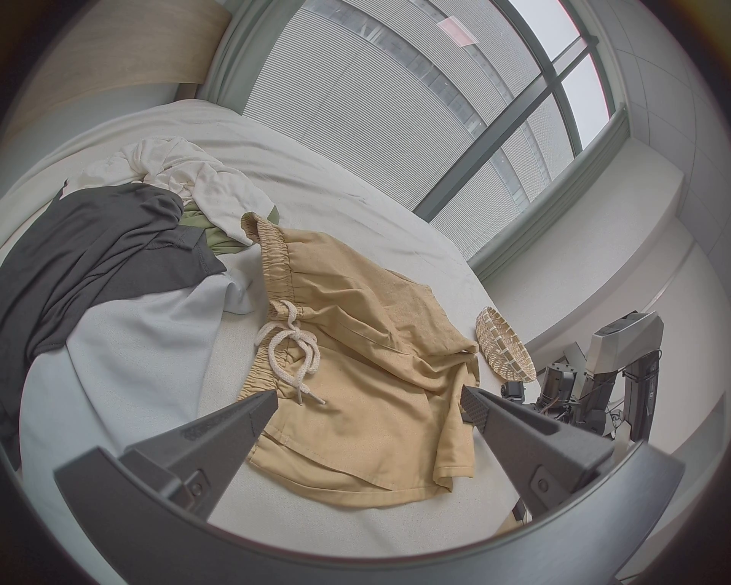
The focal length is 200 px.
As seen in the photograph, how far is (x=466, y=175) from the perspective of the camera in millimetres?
1127

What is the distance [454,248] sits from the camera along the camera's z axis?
4.572ft

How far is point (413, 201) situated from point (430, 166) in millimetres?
276

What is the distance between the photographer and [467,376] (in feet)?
0.995

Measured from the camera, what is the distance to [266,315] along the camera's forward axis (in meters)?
0.218

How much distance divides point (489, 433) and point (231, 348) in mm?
216

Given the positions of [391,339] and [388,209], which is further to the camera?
[388,209]

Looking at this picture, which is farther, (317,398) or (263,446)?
(317,398)

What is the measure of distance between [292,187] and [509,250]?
1882 mm

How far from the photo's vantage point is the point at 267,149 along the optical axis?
524 mm

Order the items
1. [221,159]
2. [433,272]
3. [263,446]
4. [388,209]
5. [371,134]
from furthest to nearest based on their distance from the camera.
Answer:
[371,134] → [388,209] → [433,272] → [221,159] → [263,446]

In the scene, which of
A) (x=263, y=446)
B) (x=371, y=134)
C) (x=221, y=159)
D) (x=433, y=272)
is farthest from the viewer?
(x=371, y=134)

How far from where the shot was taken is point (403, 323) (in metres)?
0.303

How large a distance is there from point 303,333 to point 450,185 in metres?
1.431

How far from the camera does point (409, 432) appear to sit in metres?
0.221

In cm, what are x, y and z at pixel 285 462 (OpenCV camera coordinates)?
(-6.5, 14.0, 12.3)

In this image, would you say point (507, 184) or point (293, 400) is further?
point (507, 184)

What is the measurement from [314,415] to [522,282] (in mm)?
2080

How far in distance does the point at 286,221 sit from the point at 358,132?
3.250 feet

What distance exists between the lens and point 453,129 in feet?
3.220

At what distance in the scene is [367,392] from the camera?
0.227 metres

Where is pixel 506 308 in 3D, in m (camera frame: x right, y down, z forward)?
(1.360, 0.156, 1.632)

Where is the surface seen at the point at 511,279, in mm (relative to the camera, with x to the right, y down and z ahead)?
(1430, -123, 1641)
